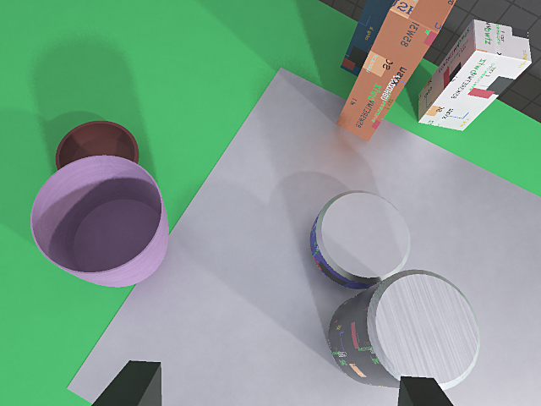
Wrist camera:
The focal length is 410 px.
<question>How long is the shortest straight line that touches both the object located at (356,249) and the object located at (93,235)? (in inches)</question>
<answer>4.9 inches.</answer>
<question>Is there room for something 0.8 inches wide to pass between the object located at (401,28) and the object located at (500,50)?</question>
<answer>Yes.</answer>
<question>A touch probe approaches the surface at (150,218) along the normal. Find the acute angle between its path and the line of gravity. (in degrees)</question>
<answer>0°.</answer>
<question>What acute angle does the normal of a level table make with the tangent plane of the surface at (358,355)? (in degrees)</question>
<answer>0°.</answer>
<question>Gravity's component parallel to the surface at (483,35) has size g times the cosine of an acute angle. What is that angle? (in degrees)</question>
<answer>90°.</answer>
